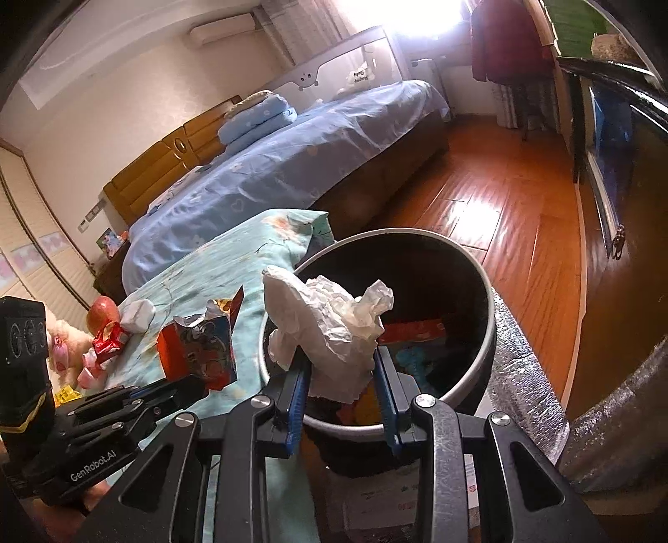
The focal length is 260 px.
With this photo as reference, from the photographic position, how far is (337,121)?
31.45 inches

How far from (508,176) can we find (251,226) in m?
1.26

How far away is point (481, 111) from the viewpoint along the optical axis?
1.58m

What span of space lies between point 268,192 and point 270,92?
51.84 inches

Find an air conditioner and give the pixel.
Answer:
[221,27]

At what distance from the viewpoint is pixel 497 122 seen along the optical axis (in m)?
1.48

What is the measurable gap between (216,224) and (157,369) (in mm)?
459

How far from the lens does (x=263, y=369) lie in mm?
188

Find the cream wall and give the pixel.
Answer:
(104, 125)

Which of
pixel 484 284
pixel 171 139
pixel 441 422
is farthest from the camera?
pixel 171 139

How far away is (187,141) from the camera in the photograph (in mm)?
1950

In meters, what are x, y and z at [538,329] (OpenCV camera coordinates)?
(0.523, 0.113, 0.521)

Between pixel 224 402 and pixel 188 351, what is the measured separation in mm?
50

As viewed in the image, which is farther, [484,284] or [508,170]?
[508,170]

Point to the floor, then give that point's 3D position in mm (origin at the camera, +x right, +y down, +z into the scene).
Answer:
[501, 196], at (719, -400, 929)

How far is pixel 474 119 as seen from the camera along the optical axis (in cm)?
167.3

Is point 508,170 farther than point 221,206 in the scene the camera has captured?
Yes

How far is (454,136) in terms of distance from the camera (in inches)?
60.56

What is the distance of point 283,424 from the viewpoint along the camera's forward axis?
0.07 metres

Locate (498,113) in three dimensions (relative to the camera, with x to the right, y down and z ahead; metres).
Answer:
(1.269, -1.372, 1.405)
